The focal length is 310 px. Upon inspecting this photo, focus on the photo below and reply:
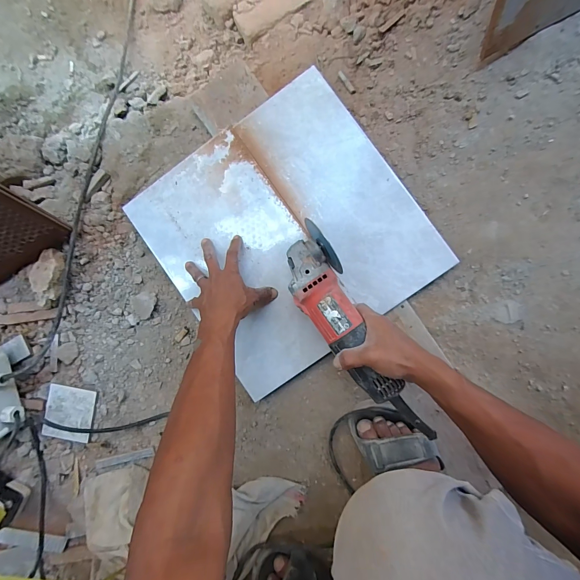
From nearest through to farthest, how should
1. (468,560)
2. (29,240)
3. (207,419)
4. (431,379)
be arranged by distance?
(468,560) → (207,419) → (431,379) → (29,240)

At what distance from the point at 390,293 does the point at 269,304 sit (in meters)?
0.20

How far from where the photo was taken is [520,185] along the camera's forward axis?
51.3 centimetres

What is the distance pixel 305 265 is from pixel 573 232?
1.466ft

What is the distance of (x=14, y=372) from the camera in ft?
1.67

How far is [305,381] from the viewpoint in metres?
0.53

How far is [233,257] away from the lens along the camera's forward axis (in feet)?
1.57

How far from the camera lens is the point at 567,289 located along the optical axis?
507mm

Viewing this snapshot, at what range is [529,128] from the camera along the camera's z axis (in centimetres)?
51.5

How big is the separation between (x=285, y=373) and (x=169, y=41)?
29.80 inches

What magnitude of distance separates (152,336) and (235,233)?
23.2cm

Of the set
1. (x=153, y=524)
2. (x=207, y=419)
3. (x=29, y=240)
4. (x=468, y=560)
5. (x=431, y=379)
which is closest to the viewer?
(x=468, y=560)

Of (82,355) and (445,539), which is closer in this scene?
(445,539)

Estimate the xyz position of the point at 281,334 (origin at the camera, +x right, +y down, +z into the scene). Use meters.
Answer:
(-0.014, 0.072, 0.513)

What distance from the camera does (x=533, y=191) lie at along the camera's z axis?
51.1cm

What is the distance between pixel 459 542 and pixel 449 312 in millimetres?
416

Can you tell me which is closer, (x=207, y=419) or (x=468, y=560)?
(x=468, y=560)

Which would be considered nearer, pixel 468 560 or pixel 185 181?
pixel 468 560

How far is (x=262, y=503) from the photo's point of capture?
526 mm

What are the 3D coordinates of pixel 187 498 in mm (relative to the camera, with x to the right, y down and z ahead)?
(-78, 158, 238)

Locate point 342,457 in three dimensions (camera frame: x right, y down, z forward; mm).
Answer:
(87, 280, 526)

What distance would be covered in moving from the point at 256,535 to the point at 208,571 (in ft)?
1.25

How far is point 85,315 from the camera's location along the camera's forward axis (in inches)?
21.73
